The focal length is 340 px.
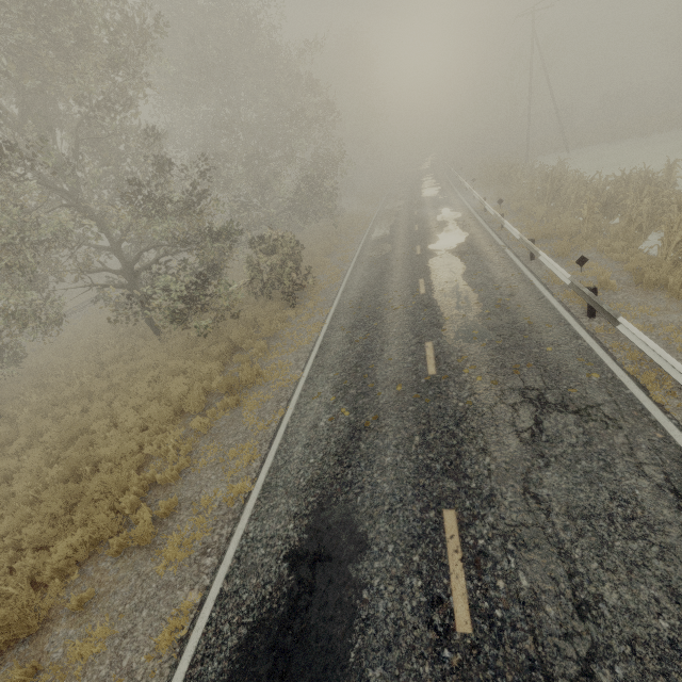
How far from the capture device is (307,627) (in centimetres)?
443

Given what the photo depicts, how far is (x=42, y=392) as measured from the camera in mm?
13586

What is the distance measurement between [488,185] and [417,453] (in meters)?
28.3

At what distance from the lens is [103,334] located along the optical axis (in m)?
19.3

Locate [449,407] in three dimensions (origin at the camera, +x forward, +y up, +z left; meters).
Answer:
(7.13, -1.39, -2.26)

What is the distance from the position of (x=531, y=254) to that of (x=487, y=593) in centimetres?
1222

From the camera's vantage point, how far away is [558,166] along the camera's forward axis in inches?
915

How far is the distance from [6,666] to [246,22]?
86.3 ft

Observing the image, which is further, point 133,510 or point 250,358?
point 250,358

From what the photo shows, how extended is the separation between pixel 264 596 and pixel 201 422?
206 inches

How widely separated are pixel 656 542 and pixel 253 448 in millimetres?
7159

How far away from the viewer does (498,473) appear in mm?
5543

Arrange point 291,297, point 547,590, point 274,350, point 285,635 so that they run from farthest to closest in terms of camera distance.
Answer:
point 291,297 → point 274,350 → point 285,635 → point 547,590

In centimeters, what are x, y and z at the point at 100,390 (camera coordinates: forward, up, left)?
(1302, -189, 917)

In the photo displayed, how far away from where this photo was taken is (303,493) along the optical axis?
6.30 metres

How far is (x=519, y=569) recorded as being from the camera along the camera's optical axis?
14.2ft

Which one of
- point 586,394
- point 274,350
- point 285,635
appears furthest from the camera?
point 274,350

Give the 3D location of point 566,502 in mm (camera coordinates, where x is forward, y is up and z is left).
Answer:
(4891, -2315, -3232)

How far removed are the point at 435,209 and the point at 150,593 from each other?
1030 inches

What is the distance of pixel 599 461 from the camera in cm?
531

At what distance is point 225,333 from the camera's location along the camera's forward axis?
14203mm

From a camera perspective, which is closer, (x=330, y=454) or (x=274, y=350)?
(x=330, y=454)

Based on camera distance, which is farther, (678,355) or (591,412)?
(678,355)
